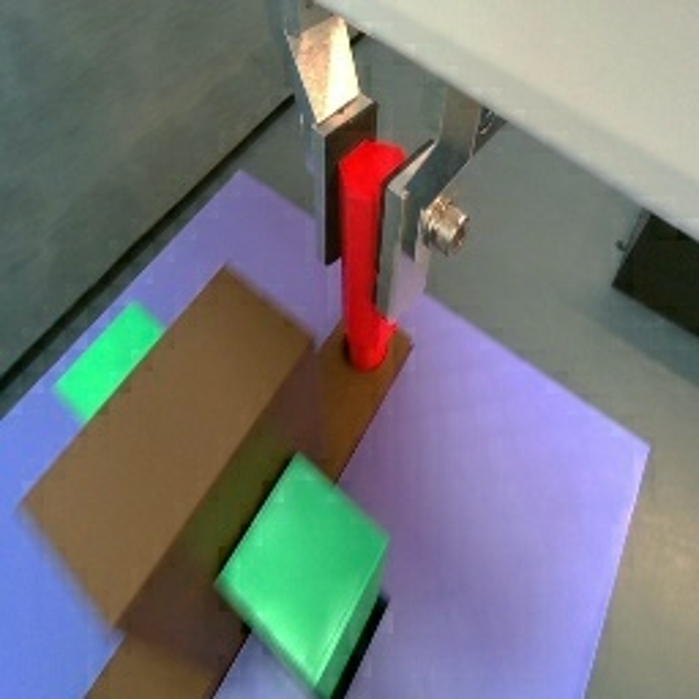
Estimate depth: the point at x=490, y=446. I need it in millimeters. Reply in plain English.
I'd estimate 173 mm.
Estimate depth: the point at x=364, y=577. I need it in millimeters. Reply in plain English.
I'd estimate 102 mm.
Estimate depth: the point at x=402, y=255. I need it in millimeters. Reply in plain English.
I'd estimate 123 mm.
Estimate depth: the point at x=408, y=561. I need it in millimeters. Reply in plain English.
I'd estimate 155 mm.
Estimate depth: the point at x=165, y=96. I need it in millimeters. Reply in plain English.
I'd estimate 303 mm.
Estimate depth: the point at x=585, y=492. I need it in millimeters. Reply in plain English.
I'd estimate 164 mm.
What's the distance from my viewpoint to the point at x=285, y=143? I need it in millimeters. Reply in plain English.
Somewhere near 348 mm.
